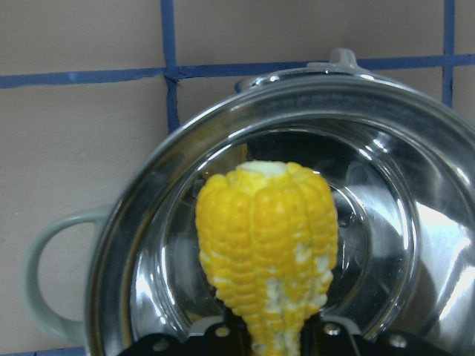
[request] What is the depth gap between the gripper fingertips and the lid @ (387, 289), along the approach direction only? Reply in plain English.
[reply] The lid @ (387, 289): 9.9 centimetres.
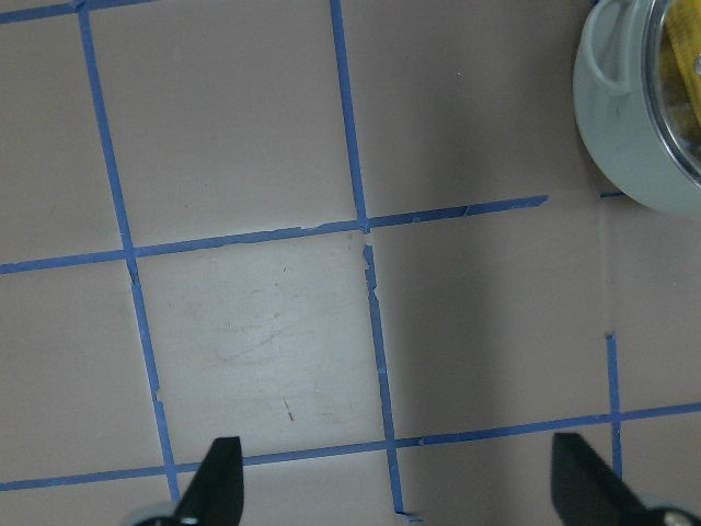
[request] What is the depth gap between the gripper fingertips and the lid, along the approach direction only? Reply in plain English.
[reply] The lid: 27.5 centimetres.
